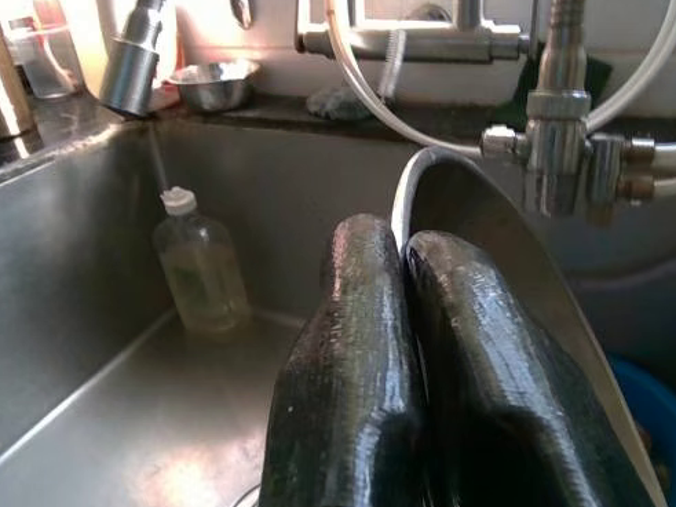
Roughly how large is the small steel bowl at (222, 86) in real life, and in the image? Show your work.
True size: about 6.8 cm
Endpoints: (179, 92), (250, 83)
Apparent size = sqrt((250 - 179)^2 + (92 - 83)^2) = 72 px
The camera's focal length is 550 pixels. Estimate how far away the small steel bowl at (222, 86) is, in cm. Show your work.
Depth = focal length * true size / apparent size = 550 * 6.8 / 72 = 51.9 cm
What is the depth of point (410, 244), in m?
0.09
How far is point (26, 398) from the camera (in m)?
0.47
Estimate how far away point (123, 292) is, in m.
0.55
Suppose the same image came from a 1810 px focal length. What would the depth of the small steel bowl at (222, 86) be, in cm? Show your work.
Depth = focal length * true size / apparent size = 1810 * 6.8 / 72 = 170.9 cm
